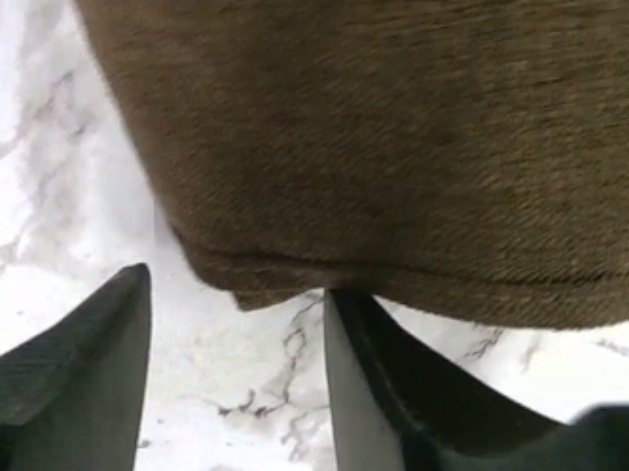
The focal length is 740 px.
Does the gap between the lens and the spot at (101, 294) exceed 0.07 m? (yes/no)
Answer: yes
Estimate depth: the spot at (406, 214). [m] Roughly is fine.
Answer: 0.11 m
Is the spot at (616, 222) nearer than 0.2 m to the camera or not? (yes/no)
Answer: yes
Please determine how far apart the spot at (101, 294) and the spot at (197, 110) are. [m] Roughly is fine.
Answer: 0.04 m
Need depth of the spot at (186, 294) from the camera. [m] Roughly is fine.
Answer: 0.17 m
